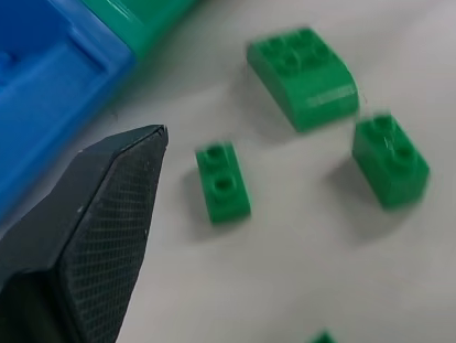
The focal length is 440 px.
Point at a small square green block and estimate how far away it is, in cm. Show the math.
Pixel: (220, 172)
Endpoints: (213, 145), (232, 220)
Apparent size = √((232 − 213)² + (220 − 145)²) = 77 px
True size ≈ 3.1 cm
Depth = focal length × true size ÷ apparent size = 440 × 3.1 ÷ 77 = 17.7 cm
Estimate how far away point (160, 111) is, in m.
0.206
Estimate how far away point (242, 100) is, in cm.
21.1
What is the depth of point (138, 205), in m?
0.083
